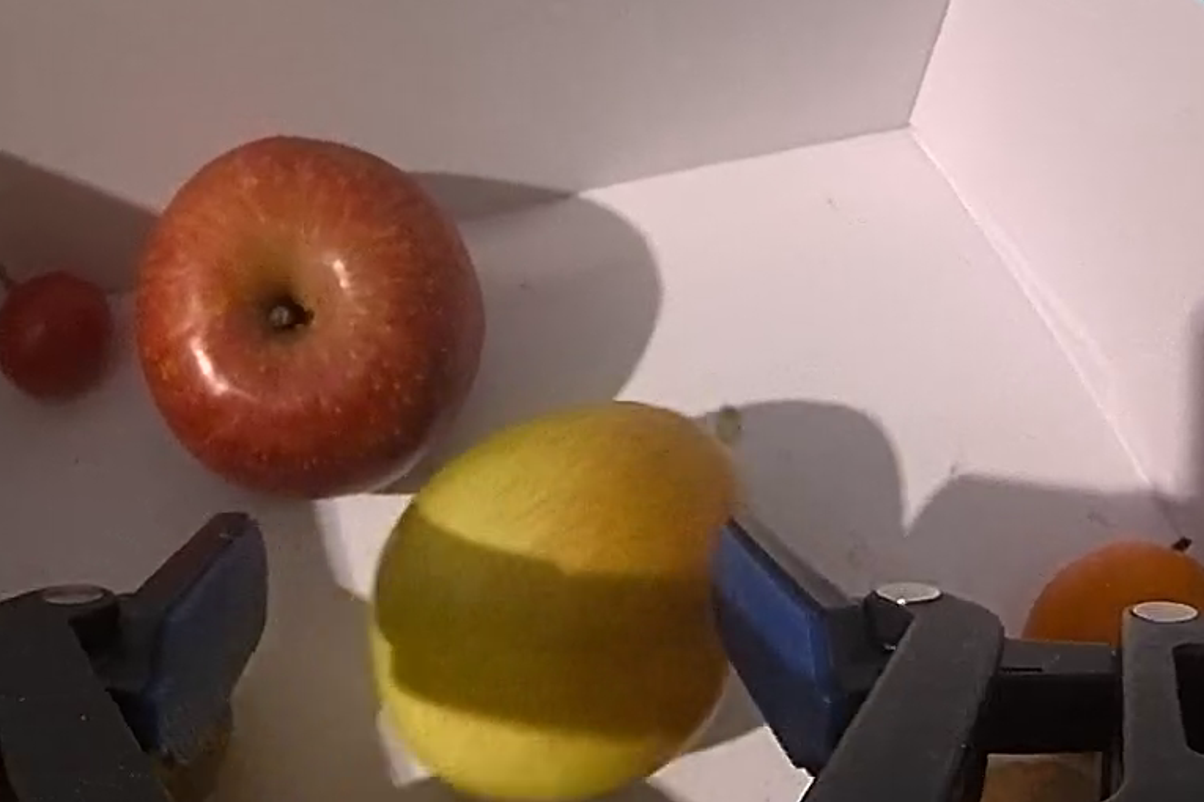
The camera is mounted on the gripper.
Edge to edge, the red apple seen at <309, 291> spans six centimetres.
